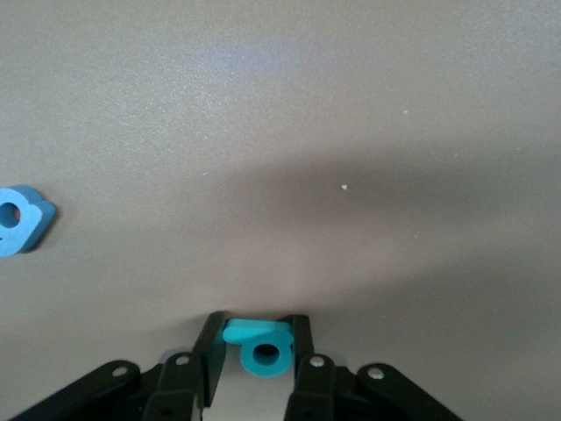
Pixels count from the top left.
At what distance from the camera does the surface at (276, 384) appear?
The camera is 163 mm from the surface at (276, 384).
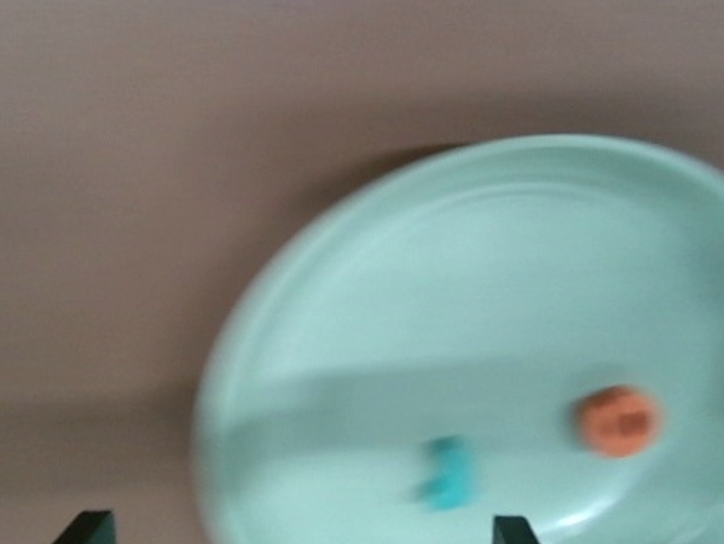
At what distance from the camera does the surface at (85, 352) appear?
The camera is 215 mm from the surface at (85, 352).
